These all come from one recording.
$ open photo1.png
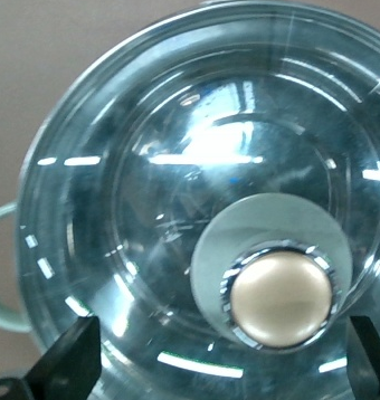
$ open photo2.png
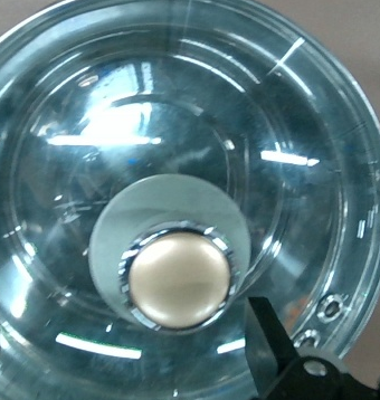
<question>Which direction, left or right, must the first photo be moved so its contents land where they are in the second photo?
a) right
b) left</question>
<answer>b</answer>
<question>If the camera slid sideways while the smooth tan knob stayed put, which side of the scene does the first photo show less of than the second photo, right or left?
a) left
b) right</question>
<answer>b</answer>
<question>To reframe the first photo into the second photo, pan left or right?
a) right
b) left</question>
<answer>a</answer>
